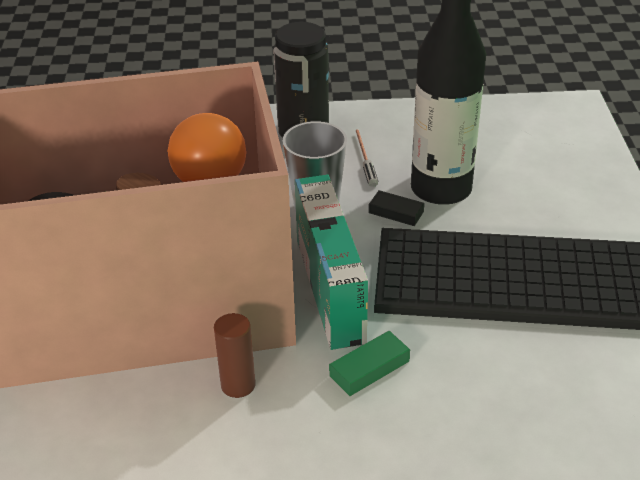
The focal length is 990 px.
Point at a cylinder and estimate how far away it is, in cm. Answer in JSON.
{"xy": [235, 355], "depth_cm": 93.2}
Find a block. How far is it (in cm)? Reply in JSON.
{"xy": [396, 208], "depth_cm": 116.8}
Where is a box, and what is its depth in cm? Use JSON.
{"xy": [331, 262], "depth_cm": 98.4}
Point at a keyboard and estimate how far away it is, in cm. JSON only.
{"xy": [509, 278], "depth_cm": 107.1}
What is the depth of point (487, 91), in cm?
278.4
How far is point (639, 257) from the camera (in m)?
1.094
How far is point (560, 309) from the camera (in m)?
1.037
